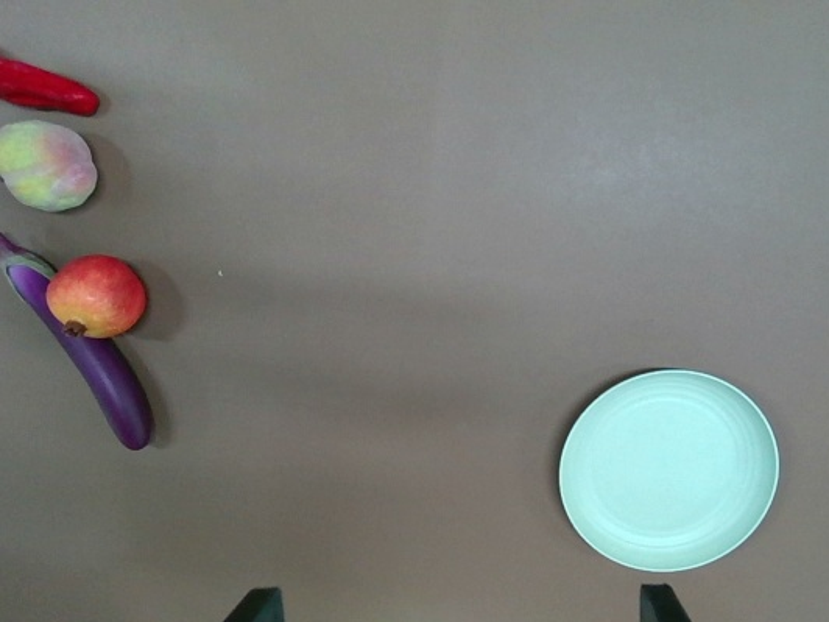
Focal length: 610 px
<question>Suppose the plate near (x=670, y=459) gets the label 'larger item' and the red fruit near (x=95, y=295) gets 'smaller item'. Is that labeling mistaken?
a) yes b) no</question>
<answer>b) no</answer>
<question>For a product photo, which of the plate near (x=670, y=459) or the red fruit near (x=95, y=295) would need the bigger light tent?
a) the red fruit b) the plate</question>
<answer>b) the plate</answer>
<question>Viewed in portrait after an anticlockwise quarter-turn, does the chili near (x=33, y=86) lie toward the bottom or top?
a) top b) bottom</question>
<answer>b) bottom</answer>
